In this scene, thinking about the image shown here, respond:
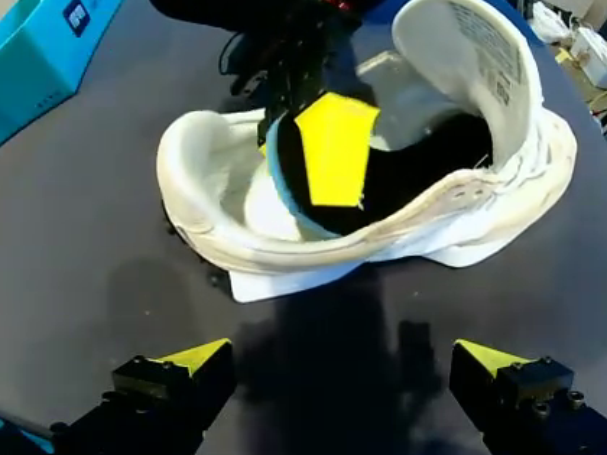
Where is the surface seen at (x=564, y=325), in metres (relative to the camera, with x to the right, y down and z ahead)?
(0.208, 0.081, 0.171)

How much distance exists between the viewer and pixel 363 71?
13.4cm

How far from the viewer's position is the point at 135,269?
215 millimetres

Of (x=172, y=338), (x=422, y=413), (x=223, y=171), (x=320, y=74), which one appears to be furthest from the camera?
(x=172, y=338)

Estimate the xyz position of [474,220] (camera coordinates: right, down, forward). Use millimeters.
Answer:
(93, -4, 148)

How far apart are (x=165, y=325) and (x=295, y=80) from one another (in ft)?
0.60

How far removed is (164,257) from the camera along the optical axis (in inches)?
8.52

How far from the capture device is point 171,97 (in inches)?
10.51

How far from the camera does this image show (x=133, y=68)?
11.50 inches

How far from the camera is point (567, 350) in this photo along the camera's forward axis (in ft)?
0.54

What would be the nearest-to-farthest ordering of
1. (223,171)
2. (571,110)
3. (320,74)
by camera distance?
(320,74), (223,171), (571,110)

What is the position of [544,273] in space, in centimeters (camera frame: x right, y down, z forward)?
(19.0, 3.7, 18.6)

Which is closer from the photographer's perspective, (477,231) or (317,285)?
(477,231)

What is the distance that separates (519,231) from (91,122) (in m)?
0.42

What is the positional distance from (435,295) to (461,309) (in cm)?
2.3

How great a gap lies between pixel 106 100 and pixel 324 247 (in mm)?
330

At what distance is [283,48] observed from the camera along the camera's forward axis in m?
0.13

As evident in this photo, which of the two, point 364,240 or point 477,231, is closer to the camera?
point 364,240

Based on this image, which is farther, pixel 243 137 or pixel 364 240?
pixel 243 137

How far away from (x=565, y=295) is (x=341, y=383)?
196 mm

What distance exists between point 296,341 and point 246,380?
4.5 centimetres

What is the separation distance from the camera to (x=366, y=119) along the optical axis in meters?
0.10

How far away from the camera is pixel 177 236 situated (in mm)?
221
